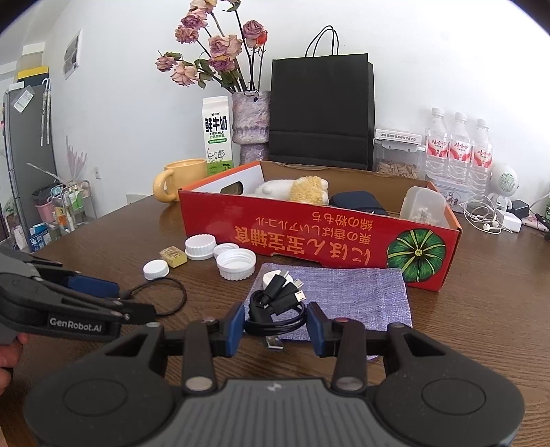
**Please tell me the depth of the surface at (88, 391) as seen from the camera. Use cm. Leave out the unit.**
4.2

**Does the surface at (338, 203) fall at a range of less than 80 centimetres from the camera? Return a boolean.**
true

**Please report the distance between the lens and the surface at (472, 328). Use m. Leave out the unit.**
0.174

